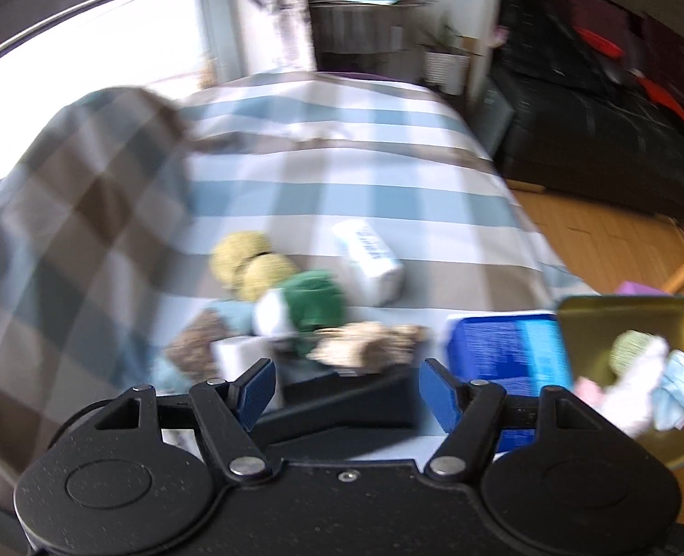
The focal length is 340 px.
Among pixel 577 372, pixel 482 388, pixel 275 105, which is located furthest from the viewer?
pixel 275 105

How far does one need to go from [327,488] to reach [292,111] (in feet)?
1.956

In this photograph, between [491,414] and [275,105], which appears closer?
[491,414]

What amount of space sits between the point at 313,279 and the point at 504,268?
0.690ft

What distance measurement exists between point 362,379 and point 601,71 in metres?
1.377

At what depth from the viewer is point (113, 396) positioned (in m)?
0.255

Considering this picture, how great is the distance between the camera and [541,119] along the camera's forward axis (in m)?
0.750

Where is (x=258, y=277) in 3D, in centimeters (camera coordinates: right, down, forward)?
(-7.4, -0.1, 29.7)

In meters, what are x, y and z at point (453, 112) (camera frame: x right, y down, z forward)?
(0.217, -0.326, 0.584)

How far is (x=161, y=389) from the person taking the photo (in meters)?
0.242

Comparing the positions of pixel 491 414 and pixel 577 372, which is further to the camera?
pixel 577 372

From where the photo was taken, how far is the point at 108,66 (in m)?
1.007

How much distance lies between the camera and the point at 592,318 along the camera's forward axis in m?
0.295

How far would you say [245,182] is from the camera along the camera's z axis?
0.433 metres

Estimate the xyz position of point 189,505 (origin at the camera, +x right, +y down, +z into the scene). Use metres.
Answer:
(-0.027, 0.039, 0.045)

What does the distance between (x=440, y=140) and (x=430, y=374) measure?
469 mm

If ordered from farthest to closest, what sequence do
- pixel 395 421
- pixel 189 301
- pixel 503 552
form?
pixel 189 301 → pixel 395 421 → pixel 503 552

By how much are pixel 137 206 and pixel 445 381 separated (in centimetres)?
37.1

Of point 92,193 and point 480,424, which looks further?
point 92,193

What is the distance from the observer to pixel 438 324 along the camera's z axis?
306 millimetres

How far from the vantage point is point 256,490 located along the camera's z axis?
0.052 meters

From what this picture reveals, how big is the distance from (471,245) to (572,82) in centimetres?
97.7

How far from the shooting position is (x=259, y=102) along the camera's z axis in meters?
0.534
